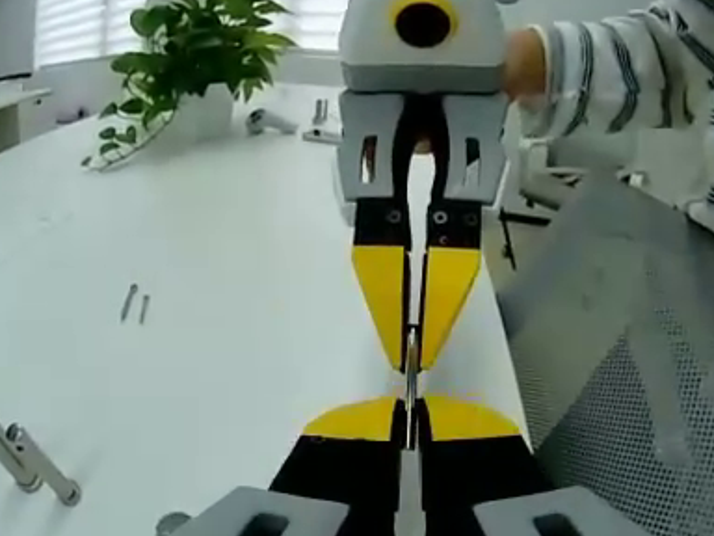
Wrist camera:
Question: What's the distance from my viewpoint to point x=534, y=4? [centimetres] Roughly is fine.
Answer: 176 centimetres

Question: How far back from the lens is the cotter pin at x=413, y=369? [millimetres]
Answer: 141 millimetres

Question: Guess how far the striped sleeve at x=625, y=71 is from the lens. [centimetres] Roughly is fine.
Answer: 22 centimetres

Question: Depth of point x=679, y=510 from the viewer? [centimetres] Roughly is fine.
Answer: 13 centimetres

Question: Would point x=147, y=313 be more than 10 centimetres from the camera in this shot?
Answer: yes

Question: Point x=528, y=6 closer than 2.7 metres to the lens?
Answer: yes

